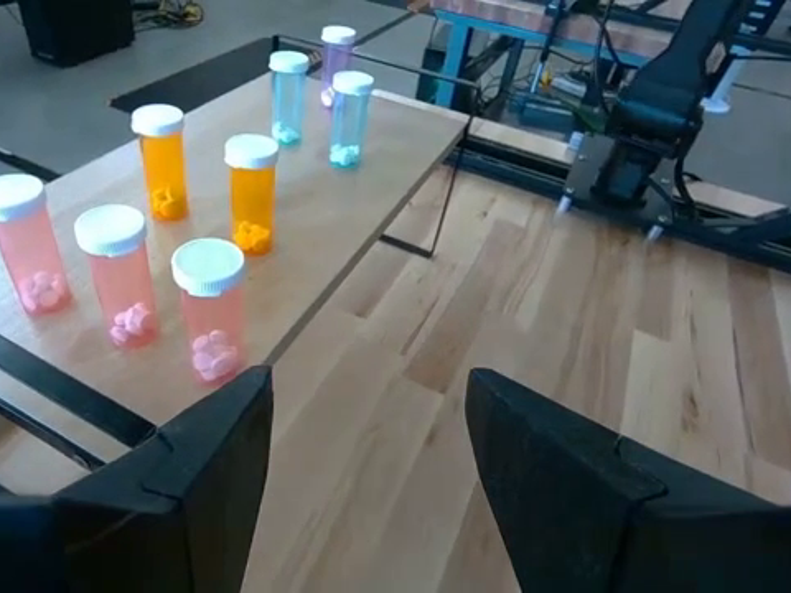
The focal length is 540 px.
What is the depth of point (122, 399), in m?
0.22
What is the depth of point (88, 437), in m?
0.20
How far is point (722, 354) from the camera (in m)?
0.49
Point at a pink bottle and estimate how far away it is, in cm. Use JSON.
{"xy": [109, 224], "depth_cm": 20.8}
